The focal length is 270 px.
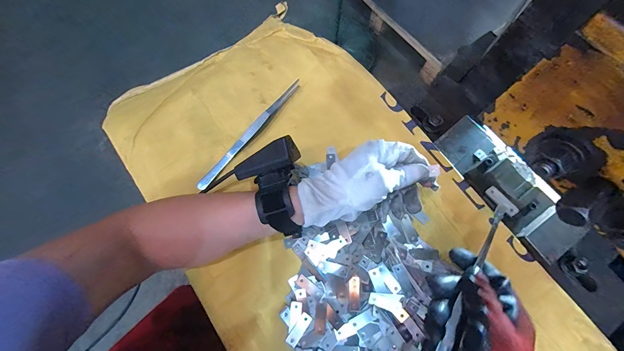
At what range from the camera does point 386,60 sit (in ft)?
4.09

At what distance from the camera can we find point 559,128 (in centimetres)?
17.6

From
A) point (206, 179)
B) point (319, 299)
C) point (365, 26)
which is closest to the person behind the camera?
point (319, 299)

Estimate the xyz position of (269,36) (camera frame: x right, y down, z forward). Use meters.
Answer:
(-0.062, -0.206, 0.406)

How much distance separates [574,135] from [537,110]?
25 mm

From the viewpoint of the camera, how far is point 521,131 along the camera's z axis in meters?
0.20

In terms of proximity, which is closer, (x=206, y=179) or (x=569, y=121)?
(x=569, y=121)

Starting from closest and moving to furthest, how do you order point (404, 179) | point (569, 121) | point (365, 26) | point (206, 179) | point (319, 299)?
point (569, 121) → point (404, 179) → point (319, 299) → point (206, 179) → point (365, 26)

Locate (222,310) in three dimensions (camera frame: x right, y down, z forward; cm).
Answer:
(-10.2, 15.2, 31.0)

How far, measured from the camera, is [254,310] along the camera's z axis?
0.30 meters

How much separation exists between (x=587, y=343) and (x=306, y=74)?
456mm

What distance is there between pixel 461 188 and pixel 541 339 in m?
0.18

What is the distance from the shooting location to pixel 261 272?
316 millimetres

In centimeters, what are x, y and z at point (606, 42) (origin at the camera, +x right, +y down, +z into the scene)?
(14.7, -6.6, 13.7)

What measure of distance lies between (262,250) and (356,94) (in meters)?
0.24

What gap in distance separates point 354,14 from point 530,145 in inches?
46.32

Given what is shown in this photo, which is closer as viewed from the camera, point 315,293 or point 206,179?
point 315,293

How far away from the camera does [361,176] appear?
0.26m

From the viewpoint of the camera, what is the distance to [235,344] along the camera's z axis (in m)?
0.30

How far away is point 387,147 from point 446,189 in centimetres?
13.1

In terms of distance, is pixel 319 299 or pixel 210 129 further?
pixel 210 129

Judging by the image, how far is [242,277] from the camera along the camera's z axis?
31.4 cm

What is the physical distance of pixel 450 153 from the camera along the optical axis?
357 millimetres
